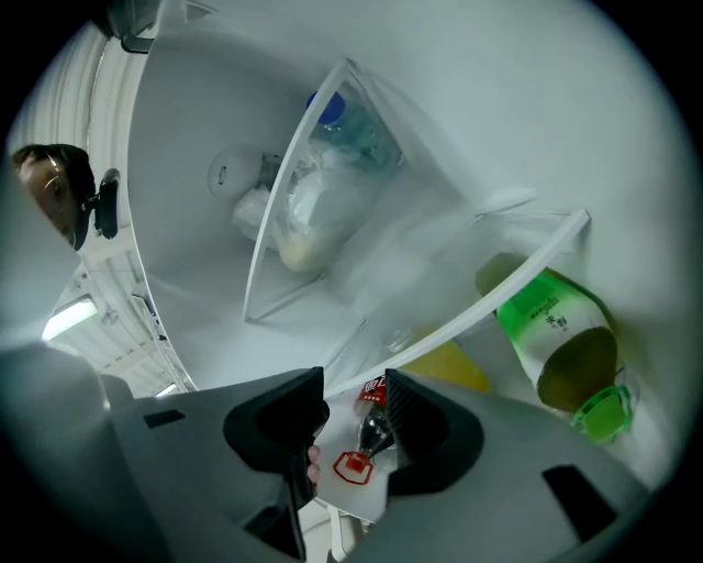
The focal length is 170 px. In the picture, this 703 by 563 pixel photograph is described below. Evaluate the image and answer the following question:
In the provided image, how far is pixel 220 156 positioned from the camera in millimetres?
204

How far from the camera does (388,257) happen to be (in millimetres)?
403

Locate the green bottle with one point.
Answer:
[554, 341]

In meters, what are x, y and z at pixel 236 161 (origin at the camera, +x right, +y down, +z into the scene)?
(-0.214, -0.229, 0.232)

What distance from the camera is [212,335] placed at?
24.7 centimetres

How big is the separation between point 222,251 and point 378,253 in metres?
0.40

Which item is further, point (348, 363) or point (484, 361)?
point (348, 363)

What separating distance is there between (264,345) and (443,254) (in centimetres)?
42.1

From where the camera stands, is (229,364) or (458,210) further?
(458,210)

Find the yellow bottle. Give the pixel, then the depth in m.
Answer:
(455, 372), 0.177 m

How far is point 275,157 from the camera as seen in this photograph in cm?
29.2

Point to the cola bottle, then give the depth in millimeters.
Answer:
(374, 423), 227 millimeters

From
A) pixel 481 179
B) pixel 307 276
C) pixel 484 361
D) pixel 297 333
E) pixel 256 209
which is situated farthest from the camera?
pixel 307 276

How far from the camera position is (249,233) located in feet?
1.05

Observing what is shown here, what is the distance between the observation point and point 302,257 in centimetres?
32.4

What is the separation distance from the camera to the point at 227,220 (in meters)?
0.31

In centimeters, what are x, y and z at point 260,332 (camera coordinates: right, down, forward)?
(-18.4, 9.9, 30.7)

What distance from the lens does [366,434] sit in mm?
220

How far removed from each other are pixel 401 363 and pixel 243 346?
28.1 centimetres

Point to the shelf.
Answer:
(495,296)

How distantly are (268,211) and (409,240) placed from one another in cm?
30.4
